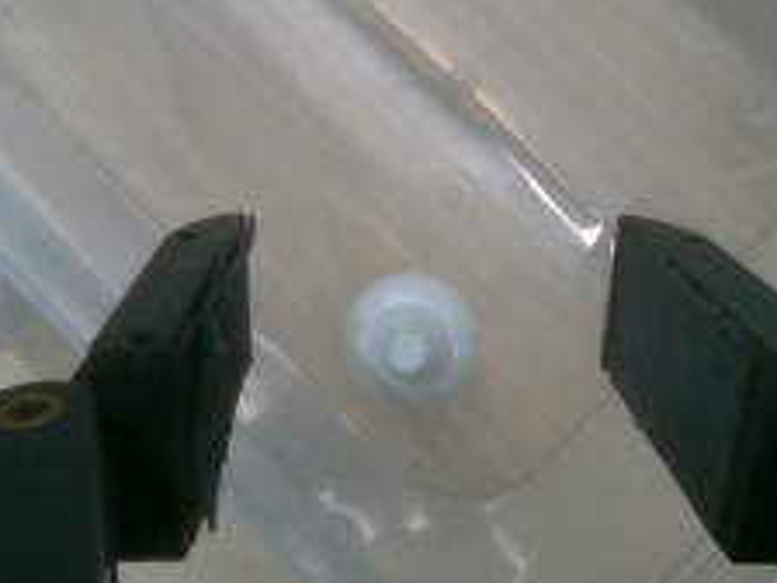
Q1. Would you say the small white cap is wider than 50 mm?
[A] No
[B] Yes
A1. A

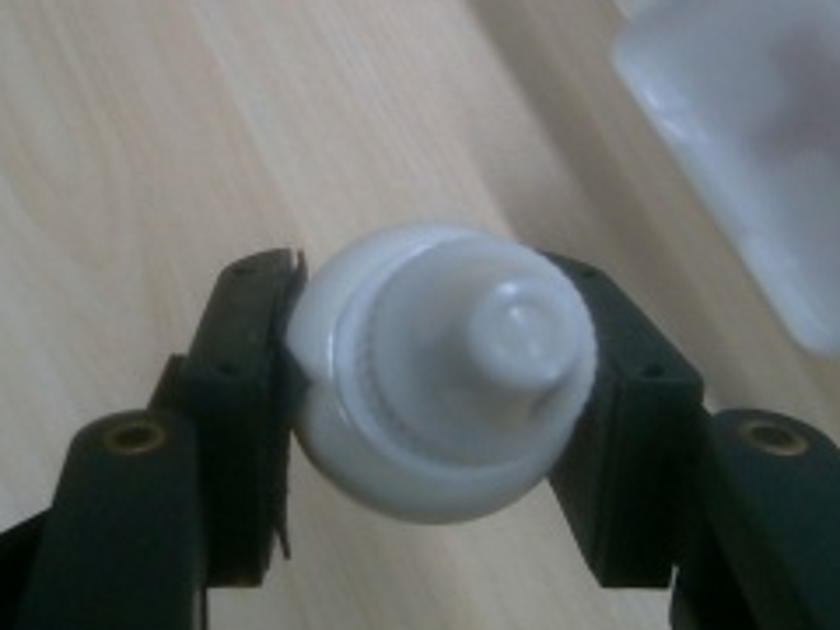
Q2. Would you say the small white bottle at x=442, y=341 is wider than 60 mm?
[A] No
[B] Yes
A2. A

